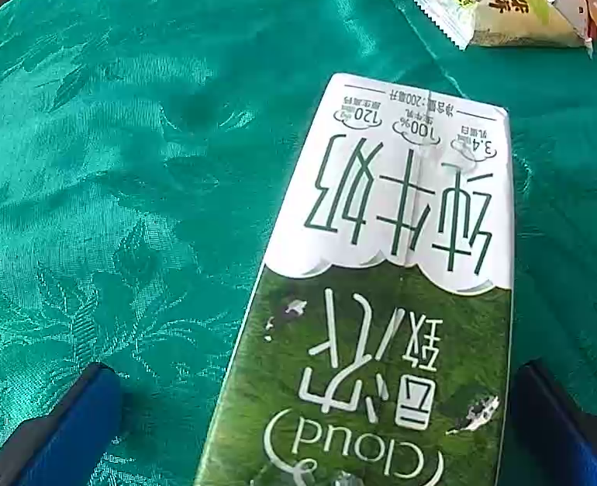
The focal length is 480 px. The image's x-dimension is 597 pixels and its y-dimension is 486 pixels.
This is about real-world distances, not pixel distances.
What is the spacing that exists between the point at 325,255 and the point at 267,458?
3.7cm

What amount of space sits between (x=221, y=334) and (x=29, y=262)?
69 mm

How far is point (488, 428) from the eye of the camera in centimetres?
6.8

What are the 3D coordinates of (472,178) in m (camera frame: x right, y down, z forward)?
(0.038, -0.014, 0.097)

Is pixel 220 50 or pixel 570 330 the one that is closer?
pixel 570 330

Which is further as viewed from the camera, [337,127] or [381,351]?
[337,127]

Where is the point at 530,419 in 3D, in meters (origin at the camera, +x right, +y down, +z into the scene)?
(0.052, 0.040, 0.094)

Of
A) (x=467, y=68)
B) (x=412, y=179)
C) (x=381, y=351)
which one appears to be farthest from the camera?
(x=467, y=68)

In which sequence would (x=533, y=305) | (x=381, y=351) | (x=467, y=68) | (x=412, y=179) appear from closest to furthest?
1. (x=381, y=351)
2. (x=412, y=179)
3. (x=533, y=305)
4. (x=467, y=68)

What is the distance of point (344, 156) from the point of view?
0.099 meters

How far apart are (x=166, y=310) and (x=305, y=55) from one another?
12.4cm

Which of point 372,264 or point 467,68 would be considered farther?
point 467,68

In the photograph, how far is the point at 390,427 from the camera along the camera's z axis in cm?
6.9

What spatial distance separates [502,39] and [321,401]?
18.7 centimetres

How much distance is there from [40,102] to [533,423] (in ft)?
0.705

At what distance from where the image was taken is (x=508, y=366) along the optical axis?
74 millimetres

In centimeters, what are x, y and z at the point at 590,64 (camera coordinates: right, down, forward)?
(14.4, -8.9, 19.2)

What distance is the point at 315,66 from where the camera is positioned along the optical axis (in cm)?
18.5

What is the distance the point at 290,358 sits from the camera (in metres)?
0.075

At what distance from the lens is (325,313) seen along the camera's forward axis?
0.079m

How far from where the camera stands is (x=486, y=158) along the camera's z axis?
0.331 feet

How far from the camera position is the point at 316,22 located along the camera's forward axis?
207 millimetres

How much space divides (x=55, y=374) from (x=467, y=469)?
0.340 ft
